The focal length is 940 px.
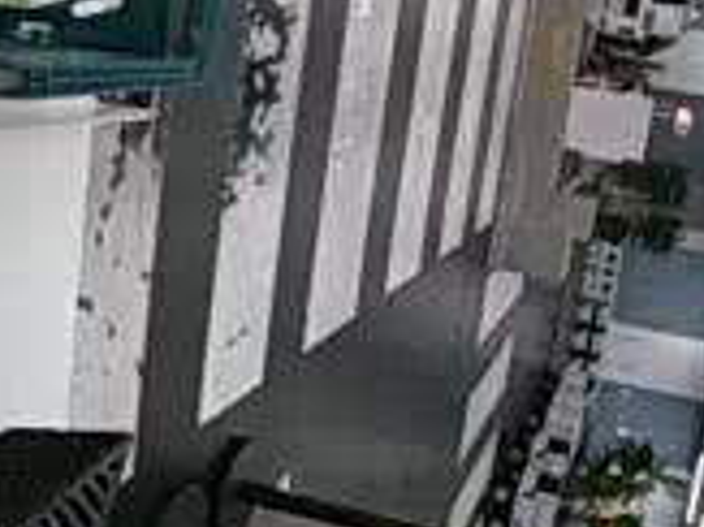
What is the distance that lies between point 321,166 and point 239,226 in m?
0.586

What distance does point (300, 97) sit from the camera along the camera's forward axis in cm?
285.9

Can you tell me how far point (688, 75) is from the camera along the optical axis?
13319 millimetres

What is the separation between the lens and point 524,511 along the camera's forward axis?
9414 mm

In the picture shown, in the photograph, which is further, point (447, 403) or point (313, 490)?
point (447, 403)

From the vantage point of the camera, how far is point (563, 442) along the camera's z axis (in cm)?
1054.9

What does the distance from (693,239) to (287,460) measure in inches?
457.18

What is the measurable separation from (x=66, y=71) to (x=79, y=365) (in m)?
1.824

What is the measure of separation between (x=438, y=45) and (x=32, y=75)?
4.034 metres

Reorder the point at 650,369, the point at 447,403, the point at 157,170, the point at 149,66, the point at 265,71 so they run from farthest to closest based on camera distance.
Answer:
1. the point at 650,369
2. the point at 447,403
3. the point at 265,71
4. the point at 157,170
5. the point at 149,66

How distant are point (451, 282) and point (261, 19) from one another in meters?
3.276

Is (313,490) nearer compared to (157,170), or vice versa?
(157,170)

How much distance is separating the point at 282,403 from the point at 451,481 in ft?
13.180

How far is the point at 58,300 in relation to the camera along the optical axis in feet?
2.075

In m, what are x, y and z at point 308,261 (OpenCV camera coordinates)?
(-0.138, -0.011, 3.242)

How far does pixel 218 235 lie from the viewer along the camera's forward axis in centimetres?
254.6

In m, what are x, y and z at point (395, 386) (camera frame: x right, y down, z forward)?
(0.230, 0.615, 4.779)

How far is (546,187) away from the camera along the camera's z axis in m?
7.667

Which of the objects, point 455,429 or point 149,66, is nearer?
point 149,66

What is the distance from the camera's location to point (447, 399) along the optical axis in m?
6.239

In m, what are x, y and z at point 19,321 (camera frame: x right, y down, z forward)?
(-0.200, 0.034, 0.600)

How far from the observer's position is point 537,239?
6.755m

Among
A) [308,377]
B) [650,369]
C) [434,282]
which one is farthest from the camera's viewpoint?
[650,369]
